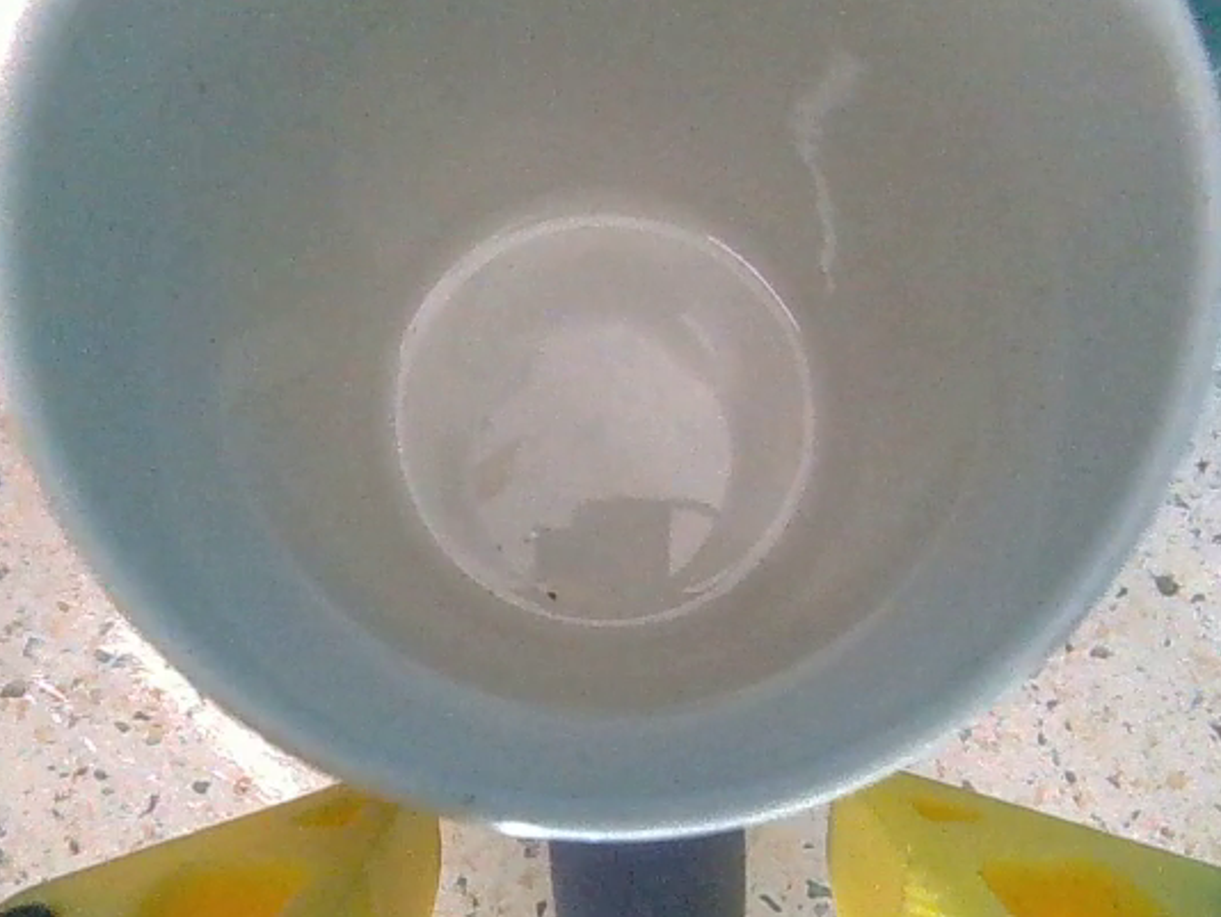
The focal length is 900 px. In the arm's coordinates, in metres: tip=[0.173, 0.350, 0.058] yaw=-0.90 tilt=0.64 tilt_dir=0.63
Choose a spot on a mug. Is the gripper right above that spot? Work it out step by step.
Mug: at (607, 383)
Where the gripper would land: (624, 760)
Offset right in the image ~ -0.003 m
Offset up in the image ~ 0.059 m
Image right, in the arm's axes = (cos(yaw), sin(yaw)) = (cos(-0.90), sin(-0.90)) = (0.622, -0.783)
Image up, in the arm's axes = (-sin(yaw), cos(yaw)) = (0.783, 0.622)
Move = offset right * image right + offset up * image up = -0.003 * (0.622, -0.783) + 0.059 * (0.783, 0.622) = (0.044, 0.039) m
Target = tip + move = (0.173, 0.350) + (0.044, 0.039) = (0.217, 0.389) m
Distance to move = sqrt(0.044**2 + 0.039**2) = 0.059 m
Lined up (within 0.02 m)? 0.059 >= 0.02, so no
